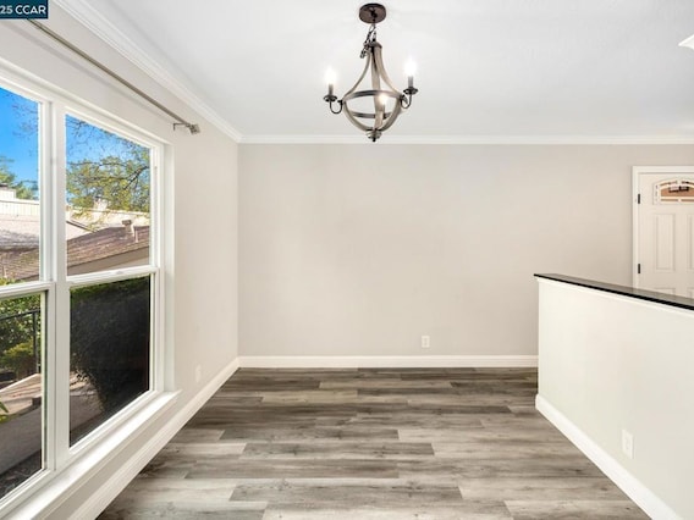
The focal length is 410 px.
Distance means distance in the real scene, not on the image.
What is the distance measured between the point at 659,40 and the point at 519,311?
271 centimetres

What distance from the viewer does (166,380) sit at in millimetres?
2883

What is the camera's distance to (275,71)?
2.69 m

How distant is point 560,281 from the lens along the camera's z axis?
2.86 metres

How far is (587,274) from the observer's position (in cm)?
419

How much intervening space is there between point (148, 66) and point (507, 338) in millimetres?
3951

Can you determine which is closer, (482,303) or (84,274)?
(84,274)

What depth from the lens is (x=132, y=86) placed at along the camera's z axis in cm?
226

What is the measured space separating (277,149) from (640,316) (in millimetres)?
3522

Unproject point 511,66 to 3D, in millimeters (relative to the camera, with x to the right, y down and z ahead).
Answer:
(1059, -1245, 2571)

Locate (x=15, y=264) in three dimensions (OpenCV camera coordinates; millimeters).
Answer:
(-1343, 18, 1703)

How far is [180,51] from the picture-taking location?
2.43m

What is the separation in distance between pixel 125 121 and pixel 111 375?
1435mm

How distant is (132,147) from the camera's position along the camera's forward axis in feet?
8.34

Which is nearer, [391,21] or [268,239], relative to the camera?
[391,21]

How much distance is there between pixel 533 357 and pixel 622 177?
83.1 inches

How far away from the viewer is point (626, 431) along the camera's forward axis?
2.15m

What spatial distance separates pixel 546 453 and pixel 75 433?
8.83ft

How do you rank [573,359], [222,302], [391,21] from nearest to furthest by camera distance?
[391,21]
[573,359]
[222,302]

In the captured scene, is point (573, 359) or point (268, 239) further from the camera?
point (268, 239)

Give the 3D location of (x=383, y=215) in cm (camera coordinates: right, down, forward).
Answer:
(39, -47, 429)

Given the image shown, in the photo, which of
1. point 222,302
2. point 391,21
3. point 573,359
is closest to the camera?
point 391,21

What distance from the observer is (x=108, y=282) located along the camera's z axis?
91.9 inches
